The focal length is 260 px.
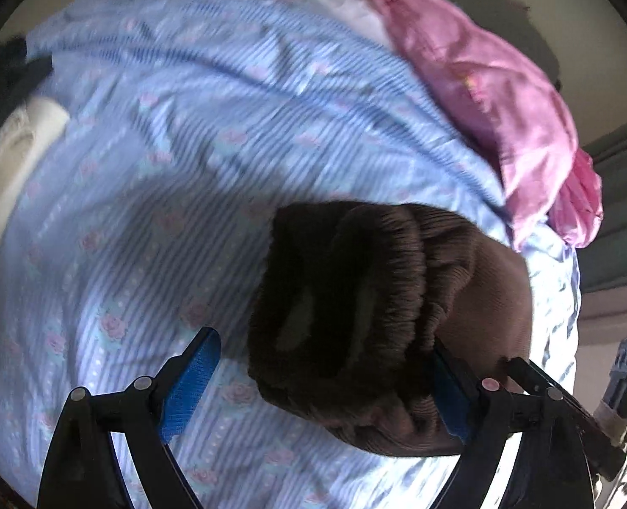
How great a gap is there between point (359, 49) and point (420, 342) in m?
0.339

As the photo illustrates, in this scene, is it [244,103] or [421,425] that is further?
[244,103]

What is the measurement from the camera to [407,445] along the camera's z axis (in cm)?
8.6

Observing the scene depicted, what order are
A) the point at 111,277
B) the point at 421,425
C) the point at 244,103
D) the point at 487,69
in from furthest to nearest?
the point at 487,69
the point at 244,103
the point at 111,277
the point at 421,425

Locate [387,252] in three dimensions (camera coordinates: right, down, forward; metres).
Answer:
(0.029, -0.001, 0.096)

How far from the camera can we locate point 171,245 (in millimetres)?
159

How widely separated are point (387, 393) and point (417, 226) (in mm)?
68

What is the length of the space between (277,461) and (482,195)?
38.2cm

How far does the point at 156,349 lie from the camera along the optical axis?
141mm

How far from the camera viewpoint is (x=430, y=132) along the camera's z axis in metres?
0.246

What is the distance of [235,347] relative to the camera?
159 millimetres

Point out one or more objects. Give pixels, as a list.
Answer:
- black garment (5, 83)

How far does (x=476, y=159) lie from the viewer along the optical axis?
0.269 metres

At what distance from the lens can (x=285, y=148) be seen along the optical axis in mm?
203

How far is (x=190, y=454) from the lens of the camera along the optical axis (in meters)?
0.130

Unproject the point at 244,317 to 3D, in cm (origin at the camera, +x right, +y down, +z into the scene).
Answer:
(-4.7, 4.3, 16.6)

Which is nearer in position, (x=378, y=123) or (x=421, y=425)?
(x=421, y=425)

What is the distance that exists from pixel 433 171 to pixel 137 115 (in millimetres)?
309
